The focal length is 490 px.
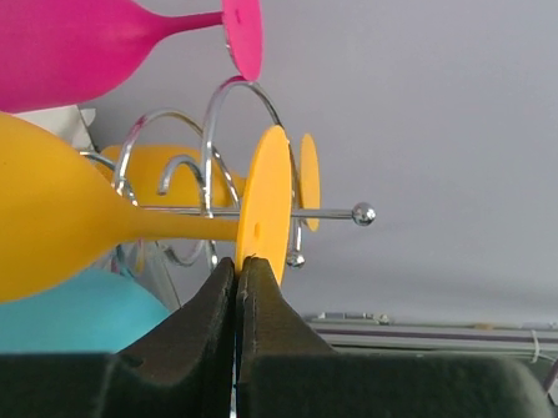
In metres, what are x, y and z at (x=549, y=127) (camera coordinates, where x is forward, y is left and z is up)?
(0.499, -0.274, 0.082)

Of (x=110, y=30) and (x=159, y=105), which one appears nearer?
(x=110, y=30)

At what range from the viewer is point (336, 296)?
70.6cm

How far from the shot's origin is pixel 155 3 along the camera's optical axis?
486 millimetres

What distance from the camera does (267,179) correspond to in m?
0.162

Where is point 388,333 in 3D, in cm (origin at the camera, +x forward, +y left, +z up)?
(70.2, -15.6, -17.8)

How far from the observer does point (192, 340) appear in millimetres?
83

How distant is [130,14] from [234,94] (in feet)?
0.845

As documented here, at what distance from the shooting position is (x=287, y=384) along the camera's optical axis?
1.25 inches

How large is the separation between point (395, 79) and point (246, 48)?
10.12 inches

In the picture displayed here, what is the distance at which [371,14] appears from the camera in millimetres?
460

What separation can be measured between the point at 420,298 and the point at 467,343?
8.8cm

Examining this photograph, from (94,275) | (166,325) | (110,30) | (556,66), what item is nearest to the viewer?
(166,325)

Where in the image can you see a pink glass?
(48, 38)

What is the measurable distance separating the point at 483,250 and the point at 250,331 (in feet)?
1.919

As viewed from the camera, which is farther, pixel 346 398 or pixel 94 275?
pixel 94 275

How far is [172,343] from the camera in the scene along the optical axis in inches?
3.16

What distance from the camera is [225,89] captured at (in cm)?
26.2
